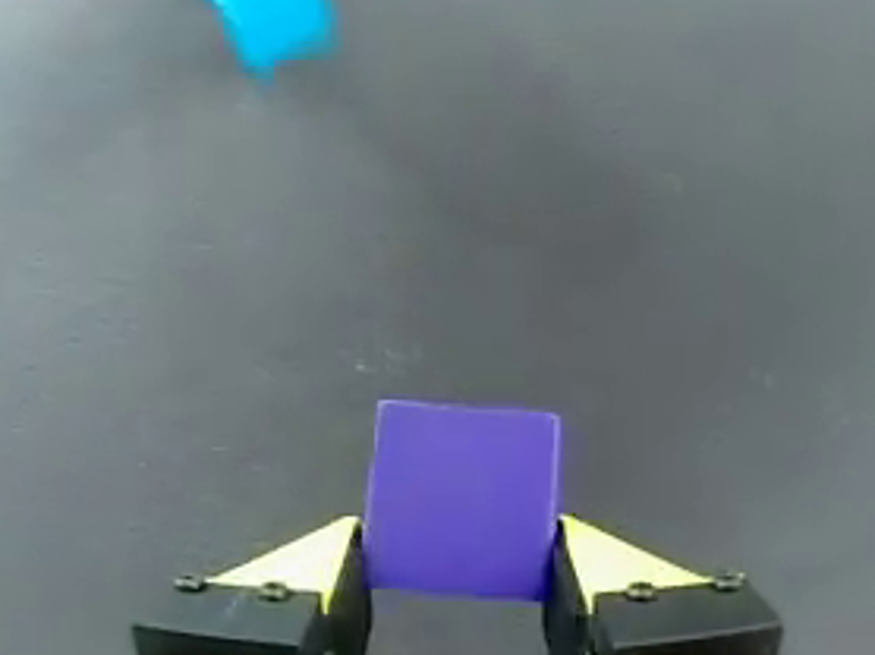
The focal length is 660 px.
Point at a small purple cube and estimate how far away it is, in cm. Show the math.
Pixel: (464, 480)
Endpoints: (368, 493), (556, 507)
Size in pixels = √((556 − 368)² + (507 − 493)²) = 189 px
Physical size ≈ 3.1 cm
Distance = focal length × physical size ÷ size in pixels = 660 × 3.1 ÷ 189 = 10.8 cm
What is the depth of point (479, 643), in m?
0.140
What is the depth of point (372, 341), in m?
0.169
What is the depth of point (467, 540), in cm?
10.0
